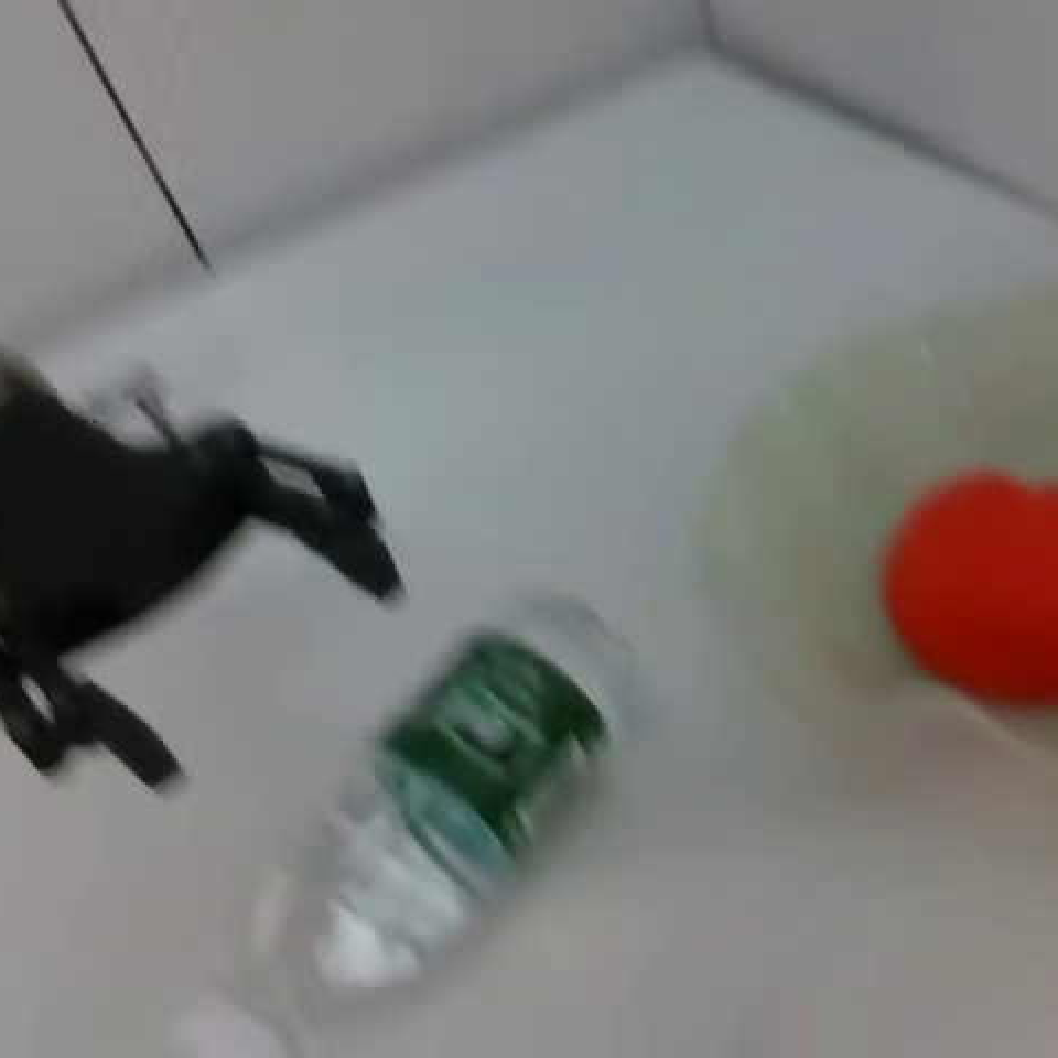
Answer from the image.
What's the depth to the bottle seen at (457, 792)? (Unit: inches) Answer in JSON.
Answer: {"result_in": 15.6}
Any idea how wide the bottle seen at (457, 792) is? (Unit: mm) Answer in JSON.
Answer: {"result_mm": 60}
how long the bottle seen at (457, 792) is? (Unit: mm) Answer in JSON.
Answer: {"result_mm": 158}
